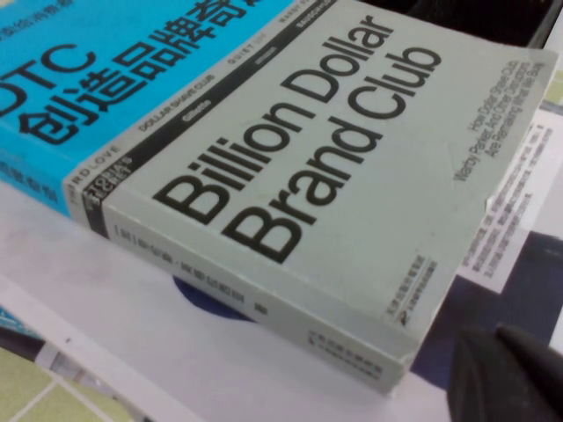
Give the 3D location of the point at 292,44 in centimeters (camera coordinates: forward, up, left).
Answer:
(24.2, 7.9, -0.8)

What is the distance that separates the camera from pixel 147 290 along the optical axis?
174 mm

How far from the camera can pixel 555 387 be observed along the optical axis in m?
0.088

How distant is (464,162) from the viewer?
0.187 metres

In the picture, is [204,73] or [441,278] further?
[204,73]

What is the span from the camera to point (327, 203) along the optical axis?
174 millimetres

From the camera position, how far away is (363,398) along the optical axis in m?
0.151

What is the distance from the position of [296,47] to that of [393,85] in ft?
0.161

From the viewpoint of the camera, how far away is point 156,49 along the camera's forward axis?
23.3 centimetres

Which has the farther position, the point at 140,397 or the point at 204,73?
the point at 204,73

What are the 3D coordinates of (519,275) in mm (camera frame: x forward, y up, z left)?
(176, -19, -80)

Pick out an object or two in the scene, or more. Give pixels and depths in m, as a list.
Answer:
- white book (374, 202): 0.175 m

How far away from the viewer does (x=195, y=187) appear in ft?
0.580

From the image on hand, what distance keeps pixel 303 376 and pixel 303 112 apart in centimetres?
10.2

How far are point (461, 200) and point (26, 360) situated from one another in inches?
9.78

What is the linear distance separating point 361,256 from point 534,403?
80 mm

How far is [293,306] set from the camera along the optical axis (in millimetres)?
149
